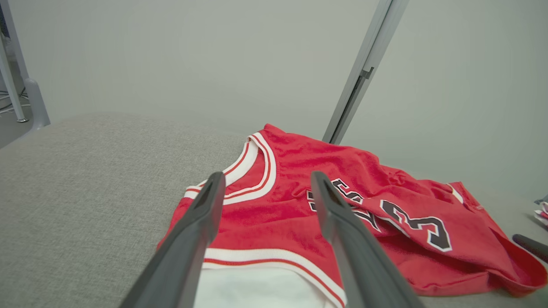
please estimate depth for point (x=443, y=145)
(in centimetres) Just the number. 73.4
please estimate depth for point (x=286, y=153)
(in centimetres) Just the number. 31.7
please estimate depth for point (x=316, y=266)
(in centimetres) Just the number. 16.1
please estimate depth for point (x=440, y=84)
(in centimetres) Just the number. 63.4
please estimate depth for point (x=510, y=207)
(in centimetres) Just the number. 39.9
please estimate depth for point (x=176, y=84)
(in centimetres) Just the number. 64.5
